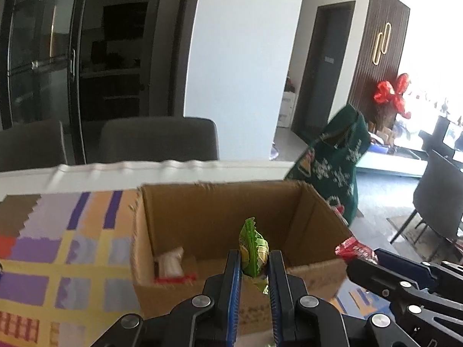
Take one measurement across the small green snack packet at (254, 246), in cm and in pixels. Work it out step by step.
Actual span ≈ 1.5 cm
Opposite edges: (239, 249), (268, 245)
Span in the image = sqrt((268 - 239)^2 + (249 - 245)^2) = 29 px
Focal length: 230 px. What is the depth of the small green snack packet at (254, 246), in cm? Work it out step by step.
Distance = focal length * actual span / span in the image = 230 * 1.5 / 29 = 11.9 cm
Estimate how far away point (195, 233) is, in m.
0.328
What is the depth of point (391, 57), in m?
2.017
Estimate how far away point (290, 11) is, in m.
1.054
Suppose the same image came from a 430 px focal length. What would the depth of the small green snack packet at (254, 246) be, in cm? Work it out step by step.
Distance = focal length * actual span / span in the image = 430 * 1.5 / 29 = 22.2 cm
